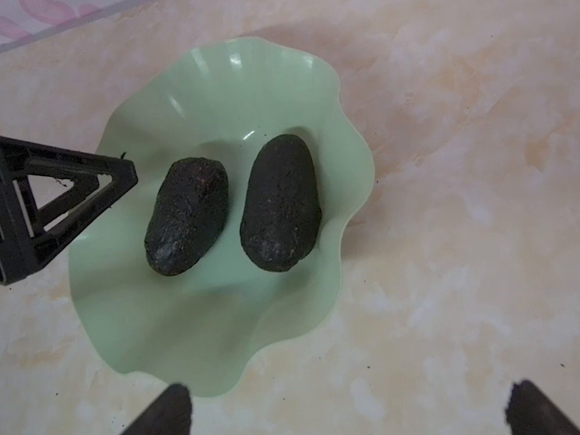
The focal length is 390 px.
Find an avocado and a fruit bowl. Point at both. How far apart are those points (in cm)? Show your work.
Avocado: at (281, 217), depth: about 25.8 cm
Fruit bowl: at (183, 329), depth: about 26.0 cm
Difference across the image: about 9.5 cm
Depth difference = 26.0 - 25.8 = 0.2 cm
Straight-line distance = sqrt(difference across the image^2 + depth difference^2) = sqrt(9.5^2 + 0.2^2) = 9.5 cm
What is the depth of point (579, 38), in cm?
27.9
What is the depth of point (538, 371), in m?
0.22
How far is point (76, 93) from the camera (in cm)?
43.2
